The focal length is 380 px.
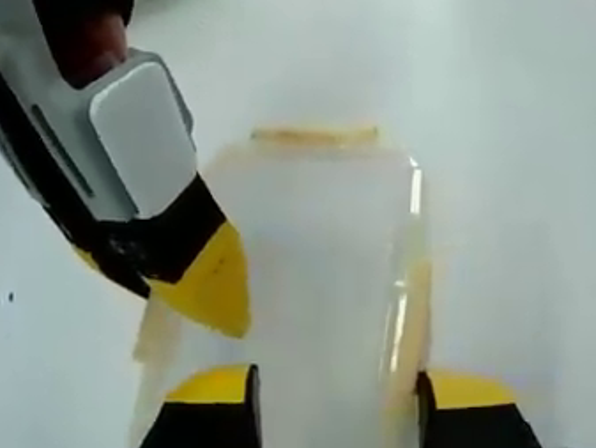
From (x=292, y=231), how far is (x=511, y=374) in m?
0.154

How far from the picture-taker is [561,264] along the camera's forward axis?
0.170 metres

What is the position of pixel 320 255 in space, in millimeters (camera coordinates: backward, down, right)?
(-223, 19, 14)

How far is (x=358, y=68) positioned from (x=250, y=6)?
20.0 cm

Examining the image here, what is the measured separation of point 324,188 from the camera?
0.243 meters

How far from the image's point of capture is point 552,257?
0.569 feet

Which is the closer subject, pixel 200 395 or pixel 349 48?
pixel 200 395

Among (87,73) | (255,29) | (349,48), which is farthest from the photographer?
(255,29)

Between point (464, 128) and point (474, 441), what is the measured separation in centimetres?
21.0

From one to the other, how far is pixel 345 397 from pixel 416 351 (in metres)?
0.044

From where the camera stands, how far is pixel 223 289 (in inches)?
4.04

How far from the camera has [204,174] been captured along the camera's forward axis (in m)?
0.285

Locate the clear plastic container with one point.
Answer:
[317, 284]

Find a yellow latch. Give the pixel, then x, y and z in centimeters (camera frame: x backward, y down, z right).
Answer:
(317, 133), at (-26.3, -6.4, 1.3)

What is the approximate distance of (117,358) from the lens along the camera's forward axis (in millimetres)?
239

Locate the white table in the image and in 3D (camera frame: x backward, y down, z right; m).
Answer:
(504, 107), at (-0.223, -0.080, 0.142)

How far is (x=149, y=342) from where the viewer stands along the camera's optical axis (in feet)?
0.775

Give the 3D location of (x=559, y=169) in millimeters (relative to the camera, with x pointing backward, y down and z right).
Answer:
(-191, -32, 162)

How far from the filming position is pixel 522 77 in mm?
228

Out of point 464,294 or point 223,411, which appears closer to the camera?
point 223,411
